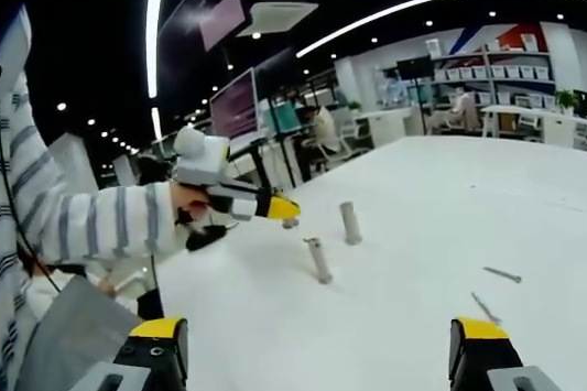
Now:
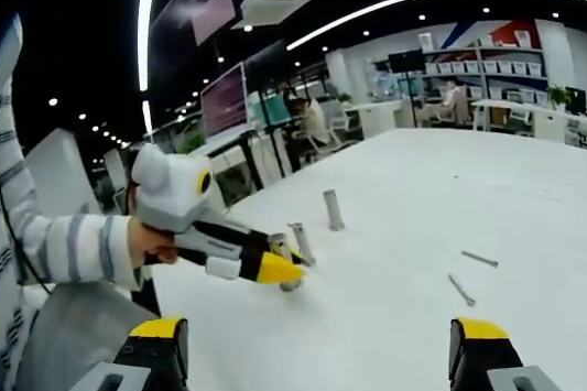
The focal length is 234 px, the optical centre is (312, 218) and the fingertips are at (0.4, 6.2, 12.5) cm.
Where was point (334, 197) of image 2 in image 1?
[351, 209]
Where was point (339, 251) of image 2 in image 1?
[356, 265]
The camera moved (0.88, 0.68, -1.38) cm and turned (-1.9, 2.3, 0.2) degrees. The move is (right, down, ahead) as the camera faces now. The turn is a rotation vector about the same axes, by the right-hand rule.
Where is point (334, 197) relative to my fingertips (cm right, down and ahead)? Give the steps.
In image 1: (351, 209)
Lens distortion: small
Without the rotation = (351, 209) rotated by (1.9, -2.3, -0.2) degrees = (341, 201)
Shift in x = 341 - 334 = 7 px, too small to triangulate
Depth by eye: about 36.1 cm
Right of the camera = (x - centre x) * depth / focal length = (334 - 312) * 36.1 / 234 = 3.4 cm
Down from the camera = (y - centre y) * depth / focal length = (197 - 218) * 36.1 / 234 = -3.2 cm
Offset = (right, down, depth) - fingertips = (3.4, -3.2, 36.1) - (0.4, 6.2, 12.5) = (3.0, -9.4, 23.6) cm
If I closed now, would that point be between the fingertips? no
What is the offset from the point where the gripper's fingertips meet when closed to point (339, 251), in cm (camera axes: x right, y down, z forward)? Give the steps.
In image 1: (356, 265)
Lens distortion: small
Without the rotation = (356, 265) rotated by (1.9, -2.3, -0.2) degrees = (346, 257)
Shift in x = 346 - 339 = 7 px, too small to triangulate
Depth by eye: about 33.1 cm
Right of the camera = (x - centre x) * depth / focal length = (339 - 312) * 33.1 / 234 = 3.8 cm
Down from the camera = (y - centre y) * depth / focal length = (251 - 218) * 33.1 / 234 = 4.7 cm
Offset = (right, down, depth) - fingertips = (3.8, 4.7, 33.1) - (0.4, 6.2, 12.5) = (3.4, -1.5, 20.6) cm
If I closed now, would that point be between the fingertips? no
